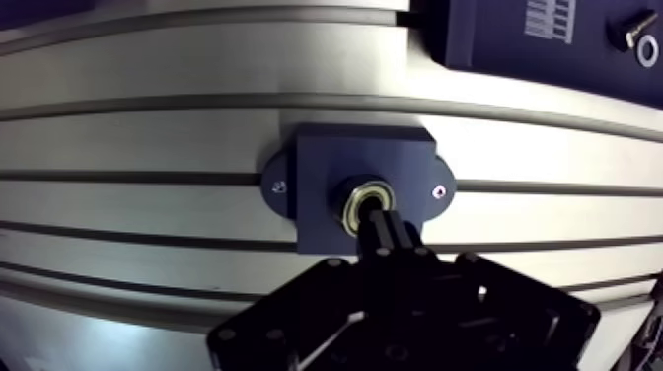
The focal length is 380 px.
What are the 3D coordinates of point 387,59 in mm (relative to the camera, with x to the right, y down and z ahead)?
(39, -72, 200)

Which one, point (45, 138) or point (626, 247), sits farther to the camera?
point (626, 247)

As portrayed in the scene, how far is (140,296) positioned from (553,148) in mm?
338

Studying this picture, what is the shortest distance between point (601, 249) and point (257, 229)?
289mm

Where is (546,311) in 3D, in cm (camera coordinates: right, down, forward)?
(7.2, 3.8, 9.9)

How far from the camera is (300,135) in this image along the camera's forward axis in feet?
0.65

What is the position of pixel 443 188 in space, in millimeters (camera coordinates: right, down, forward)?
(77, 0, 222)

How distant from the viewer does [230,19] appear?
7.66 inches

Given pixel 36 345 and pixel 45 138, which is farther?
pixel 36 345

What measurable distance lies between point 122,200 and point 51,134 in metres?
0.07

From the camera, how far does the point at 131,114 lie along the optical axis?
214 mm

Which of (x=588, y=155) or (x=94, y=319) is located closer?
(x=588, y=155)

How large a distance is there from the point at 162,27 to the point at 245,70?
0.191 ft

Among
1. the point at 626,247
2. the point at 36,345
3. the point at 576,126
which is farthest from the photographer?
the point at 36,345

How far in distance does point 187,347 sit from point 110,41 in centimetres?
24.6

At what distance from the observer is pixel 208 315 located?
28.9 centimetres

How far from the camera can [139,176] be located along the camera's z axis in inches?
9.36

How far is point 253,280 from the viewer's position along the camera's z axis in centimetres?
27.0

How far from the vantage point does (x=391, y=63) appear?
0.20m

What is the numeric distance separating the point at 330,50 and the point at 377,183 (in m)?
0.08

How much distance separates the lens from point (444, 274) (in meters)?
0.11

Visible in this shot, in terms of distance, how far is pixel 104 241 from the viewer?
25.9 cm

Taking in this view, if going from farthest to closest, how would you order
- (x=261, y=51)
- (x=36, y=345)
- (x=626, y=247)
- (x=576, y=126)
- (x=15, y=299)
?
(x=36, y=345)
(x=15, y=299)
(x=626, y=247)
(x=576, y=126)
(x=261, y=51)
